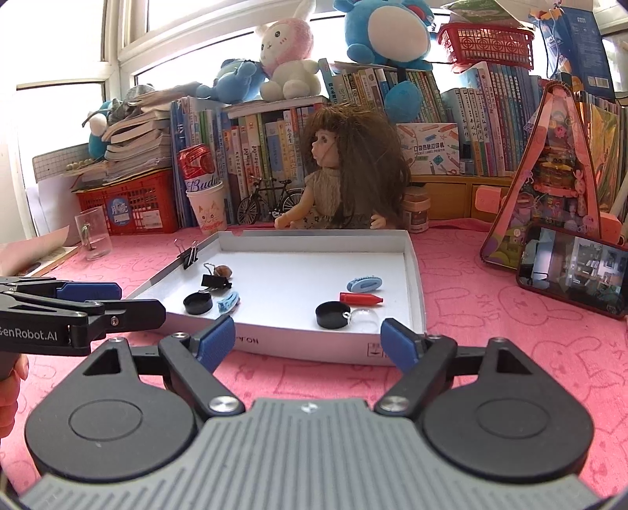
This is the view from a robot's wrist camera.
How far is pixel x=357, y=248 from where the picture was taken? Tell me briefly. Pixel x=357, y=248 sits about 42.1 cm away.
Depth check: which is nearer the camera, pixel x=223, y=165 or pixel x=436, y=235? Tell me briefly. Should be pixel x=436, y=235.
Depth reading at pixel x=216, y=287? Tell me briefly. The camera is 34.5 cm from pixel x=216, y=287.
